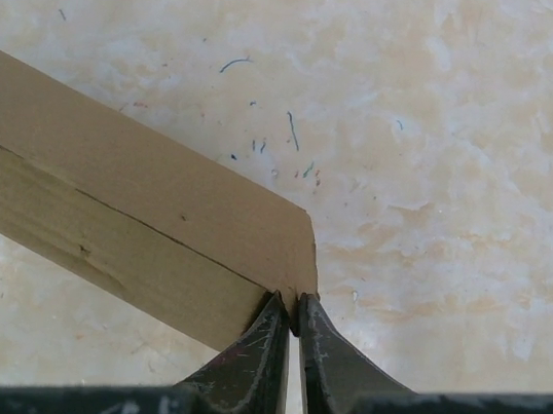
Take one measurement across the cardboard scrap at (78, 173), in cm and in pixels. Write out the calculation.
Physical size ≈ 5.7 cm
Endpoints: (38, 252), (112, 110)
Size in the image = √((112 − 38)² + (252 − 110)²) = 160 px
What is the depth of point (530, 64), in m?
0.291
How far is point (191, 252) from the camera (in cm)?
14.4
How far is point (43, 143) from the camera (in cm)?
14.8
